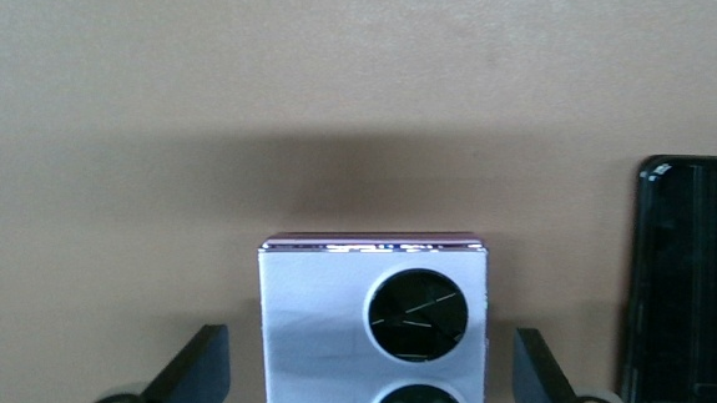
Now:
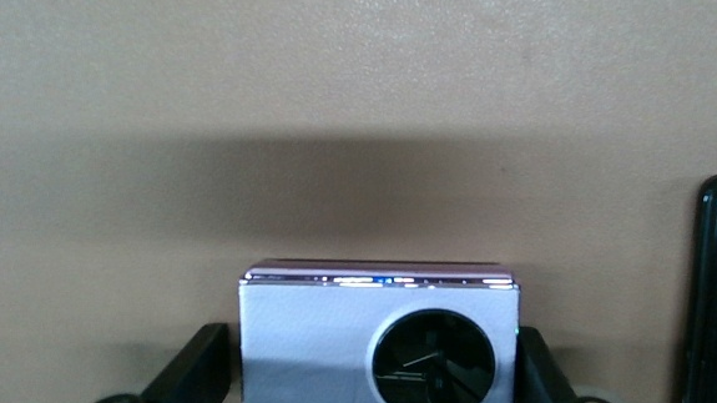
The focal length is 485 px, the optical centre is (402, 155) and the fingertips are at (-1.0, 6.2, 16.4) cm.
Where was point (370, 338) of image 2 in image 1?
[366, 293]
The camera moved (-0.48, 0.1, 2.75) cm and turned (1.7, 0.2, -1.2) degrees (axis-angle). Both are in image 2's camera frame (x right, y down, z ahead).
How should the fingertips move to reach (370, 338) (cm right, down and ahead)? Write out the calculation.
In image 1: (366, 293)
Lens distortion: small
Without the rotation = (366, 293) rotated by (-1.7, -0.2, 1.2) degrees = (361, 308)
Parallax in y = 308 - 338 = -30 px
Pixels from centre = 308 - 155 = 153 px
Depth = (focal length × move down - pixels from centre × move ahead) / parallax = (485 × 0.1 - 153 × 2.75) / (-30) = (48.5 - 420.75) / (-30) = -372.25 / (-30) = 12.4 cm
Right of the camera = (x - centre x) × depth / focal length = (370 - 402) × 12.4 / 485 = -0.8 cm
Down from the camera = (y - centre y) × depth / focal length = (338 - 155) × 12.4 / 485 = 4.7 cm
From the fingertips = (right, down, depth) - fingertips = (-0.8, 4.7, 12.4) - (-1.0, 6.2, 16.4) = (0.2, -1.5, -4.0) cm
Would the fingertips close on that exact spot? no
